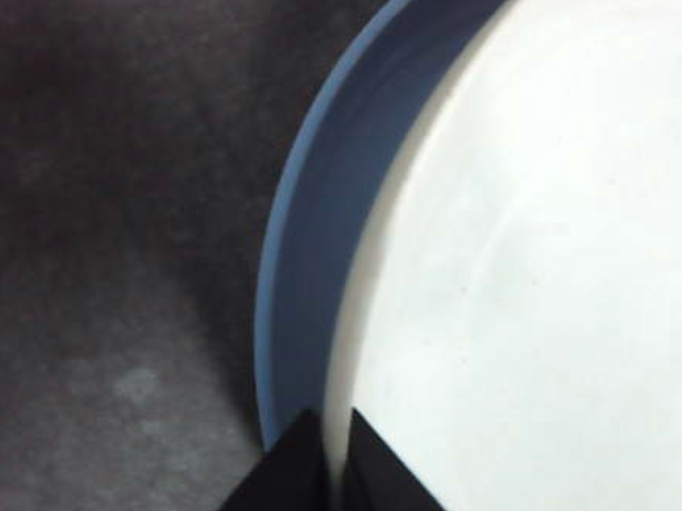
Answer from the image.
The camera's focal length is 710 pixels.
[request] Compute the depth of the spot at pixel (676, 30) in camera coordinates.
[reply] About 14.6cm from the camera.
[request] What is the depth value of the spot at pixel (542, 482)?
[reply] Around 15.0cm.
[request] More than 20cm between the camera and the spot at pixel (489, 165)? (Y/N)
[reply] N
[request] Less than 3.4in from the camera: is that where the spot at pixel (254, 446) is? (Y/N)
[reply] N
